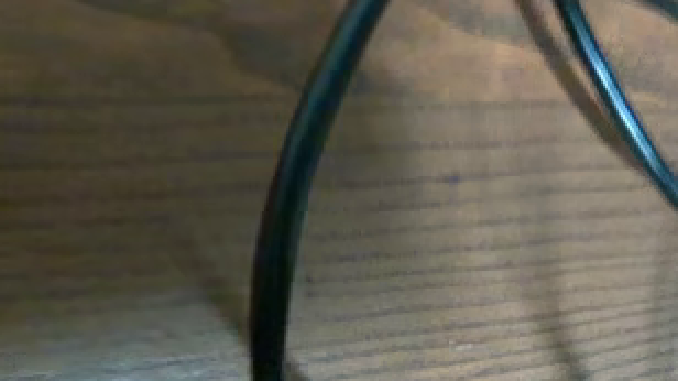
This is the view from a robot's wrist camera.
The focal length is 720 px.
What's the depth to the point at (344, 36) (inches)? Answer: Approx. 5.5 inches.
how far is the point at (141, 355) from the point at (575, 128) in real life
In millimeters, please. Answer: Approx. 107 millimeters.
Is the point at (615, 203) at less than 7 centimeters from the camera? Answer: No.
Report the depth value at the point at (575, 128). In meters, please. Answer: Approx. 0.165 meters.
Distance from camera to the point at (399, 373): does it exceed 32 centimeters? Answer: No.
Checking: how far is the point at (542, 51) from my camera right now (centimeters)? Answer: Approx. 16.0 centimeters.
